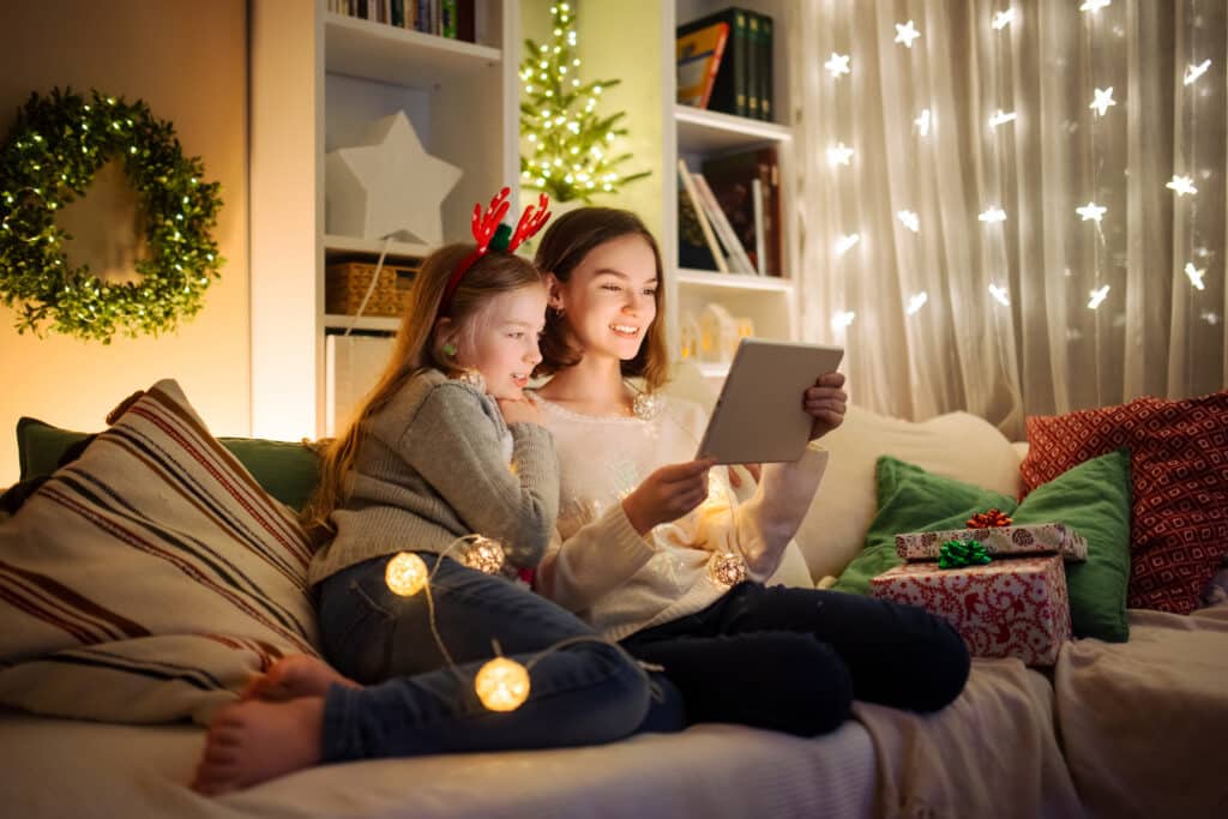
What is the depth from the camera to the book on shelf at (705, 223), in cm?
344.7
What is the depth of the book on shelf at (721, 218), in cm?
349.8
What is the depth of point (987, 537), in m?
1.938
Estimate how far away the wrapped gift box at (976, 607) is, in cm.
179.9
